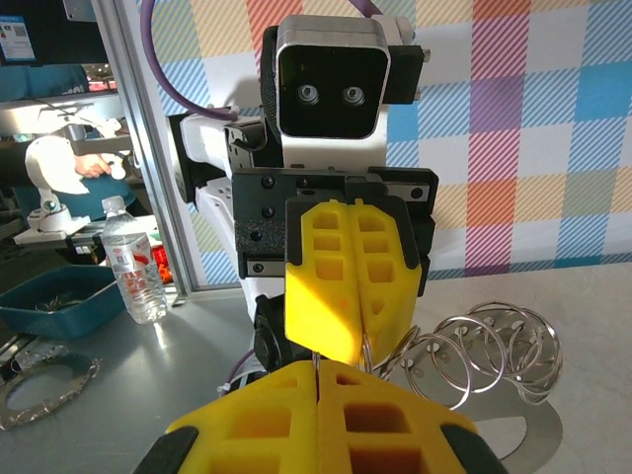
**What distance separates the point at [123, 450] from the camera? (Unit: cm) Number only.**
44.9

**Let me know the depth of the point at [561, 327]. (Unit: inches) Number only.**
21.8

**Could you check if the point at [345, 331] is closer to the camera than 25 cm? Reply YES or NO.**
YES

